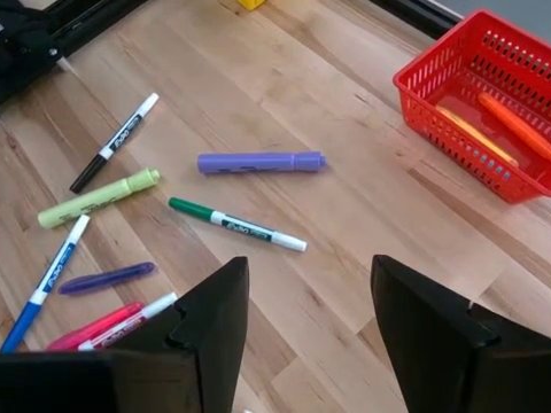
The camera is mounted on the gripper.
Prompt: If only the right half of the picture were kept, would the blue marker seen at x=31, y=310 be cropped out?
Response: yes

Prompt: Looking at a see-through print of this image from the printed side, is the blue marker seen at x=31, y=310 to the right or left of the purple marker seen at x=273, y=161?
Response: left

